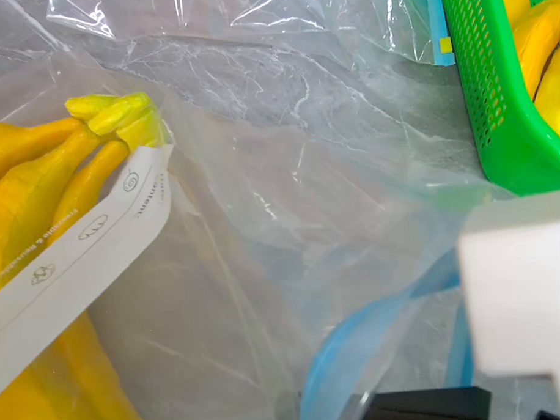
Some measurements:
What's the distance to pixel (310, 69) from the camera position (cm)?
Answer:
35.7
What is the depth value of pixel (332, 29) (cm)?
Answer:
37.0
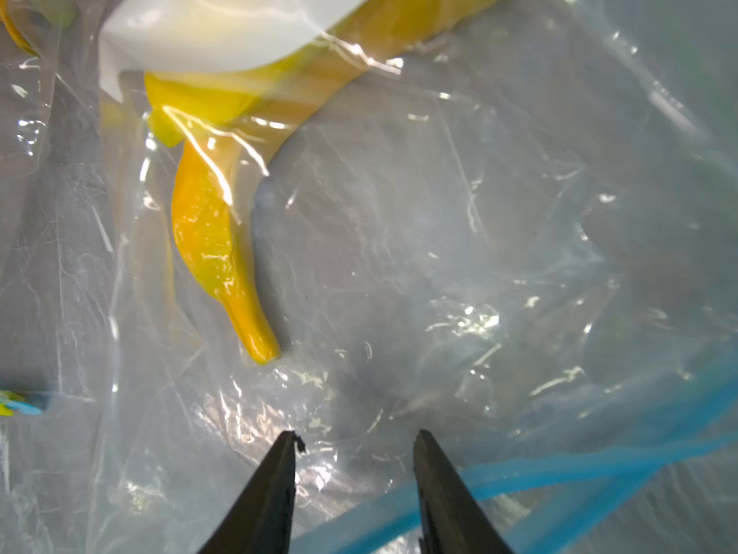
What's the distance to the yellow banana seen at (210, 230) from the camera position (cm)?
Answer:
12.2
What is the depth value of pixel (689, 404) (cm)?
Answer:
10.8
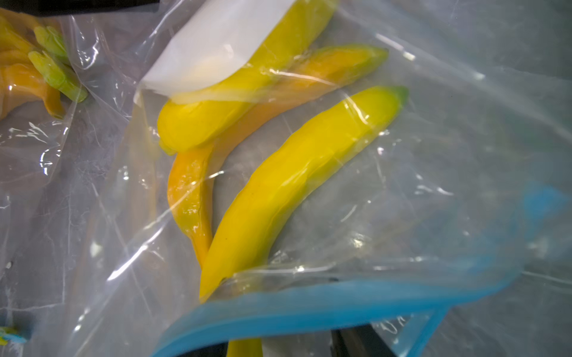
What's the distance to pixel (49, 59) from the camera position (cm)?
Answer:
18.6
What is the depth value of pixel (71, 282) (cm)?
Answer:
15.5
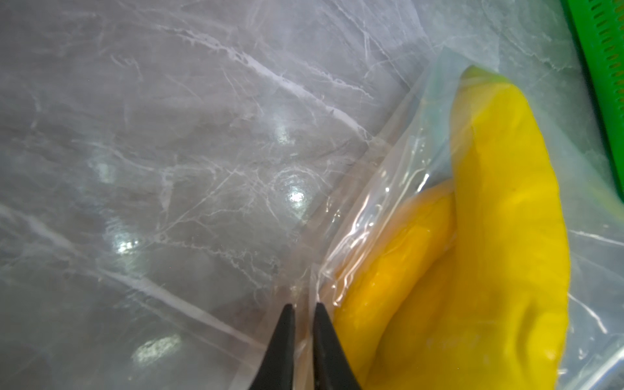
What's the distance to pixel (244, 252) from the camera position (cm)?
Answer:
11.4
What is the depth value of pixel (381, 114) (cm)?
Answer:
14.3
